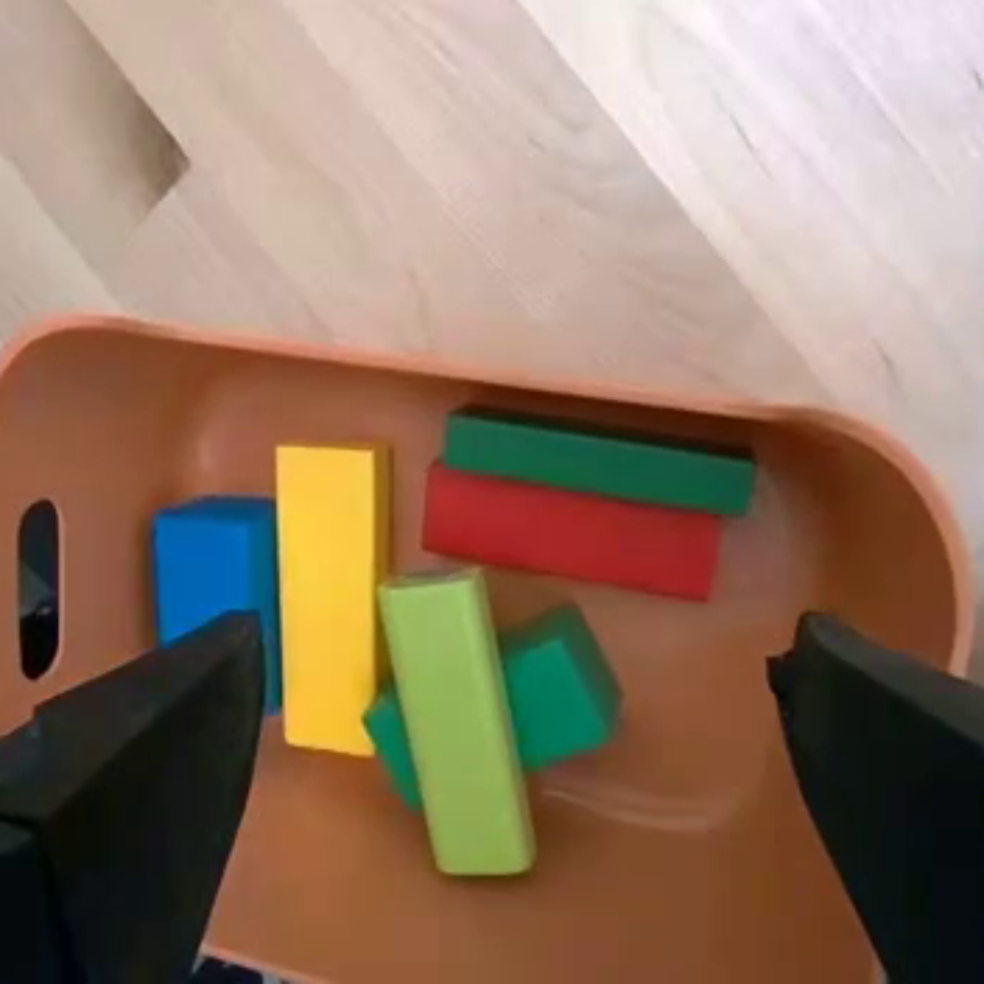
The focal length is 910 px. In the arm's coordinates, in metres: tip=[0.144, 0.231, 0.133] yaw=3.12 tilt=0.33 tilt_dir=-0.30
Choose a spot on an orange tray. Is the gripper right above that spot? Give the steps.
Orange tray: at (132, 415)
Going straight down, the gripper lands at: (641, 444)
Error right in the picture: about -0.132 m
Error up in the picture: about 0.001 m
Picture right, in the arm's axes = (cos(yaw), sin(yaw)) = (cos(3.12), sin(3.12)) = (-1.000, 0.022)
Picture up, in the arm's axes = (-sin(yaw), cos(yaw)) = (-0.022, -1.000)
Move = error right * picture right + error up * picture up = -0.132 * (-1.000, 0.022) + 0.001 * (-0.022, -1.000) = (0.132, -0.004) m
Target = tip + move = (0.144, 0.231) + (0.132, -0.004) = (0.276, 0.227) m
Length of the move = sqrt(0.132^2 + (-0.004)^2) = 0.132 m
Lined up (within 0.02 m)? 0.132 >= 0.02, so no
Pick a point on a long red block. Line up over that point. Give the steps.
Long red block: at (510, 524)
Going straight down, the gripper lands at: (641, 444)
Error right in the picture: about -0.032 m
Error up in the picture: about -0.024 m
Picture right, in the arm's axes = (cos(yaw), sin(yaw)) = (cos(3.12), sin(3.12)) = (-1.000, 0.022)
Picture up, in the arm's axes = (-sin(yaw), cos(yaw)) = (-0.022, -1.000)
Move = error right * picture right + error up * picture up = -0.032 * (-1.000, 0.022) + (-0.024) * (-0.022, -1.000) = (0.033, 0.023) m
Target = tip + move = (0.144, 0.231) + (0.033, 0.023) = (0.177, 0.254) m
Length of the move = sqrt(0.033^2 + 0.023^2) = 0.040 m
Lined up before moving (within 0.02 m)? 0.040 >= 0.02, so no
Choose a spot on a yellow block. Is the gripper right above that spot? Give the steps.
Yellow block: at (331, 476)
Going straight down, the gripper lands at: (641, 444)
Error right in the picture: about -0.082 m
Error up in the picture: about -0.016 m
Picture right, in the arm's axes = (cos(yaw), sin(yaw)) = (cos(3.12), sin(3.12)) = (-1.000, 0.022)
Picture up, in the arm's axes = (-sin(yaw), cos(yaw)) = (-0.022, -1.000)
Move = error right * picture right + error up * picture up = -0.082 * (-1.000, 0.022) + (-0.016) * (-0.022, -1.000) = (0.082, 0.014) m
Target = tip + move = (0.144, 0.231) + (0.082, 0.014) = (0.226, 0.245) m
Length of the move = sqrt(0.082^2 + 0.014^2) = 0.083 m
Lined up (within 0.02 m)? 0.083 >= 0.02, so no
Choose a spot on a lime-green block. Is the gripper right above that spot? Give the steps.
Lime-green block: at (429, 605)
Going straight down, the gripper lands at: (641, 444)
Error right in the picture: about -0.045 m
Error up in the picture: about -0.038 m
Picture right, in the arm's axes = (cos(yaw), sin(yaw)) = (cos(3.12), sin(3.12)) = (-1.000, 0.022)
Picture up, in the arm's axes = (-sin(yaw), cos(yaw)) = (-0.022, -1.000)
Move = error right * picture right + error up * picture up = -0.045 * (-1.000, 0.022) + (-0.038) * (-0.022, -1.000) = (0.046, 0.037) m
Target = tip + move = (0.144, 0.231) + (0.046, 0.037) = (0.190, 0.268) m
Length of the move = sqrt(0.046^2 + 0.037^2) = 0.059 m
Lined up (within 0.02 m)? 0.059 >= 0.02, so no
